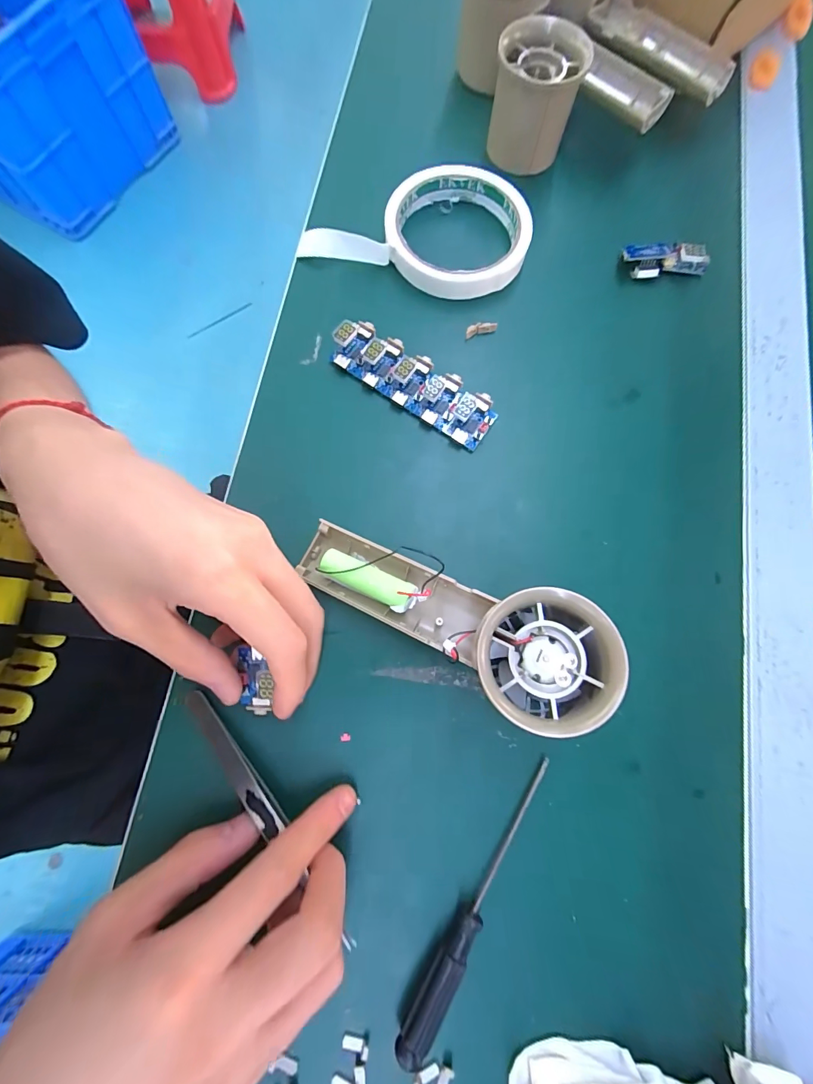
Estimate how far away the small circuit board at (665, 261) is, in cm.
27.0
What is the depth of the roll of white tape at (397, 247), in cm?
27.2
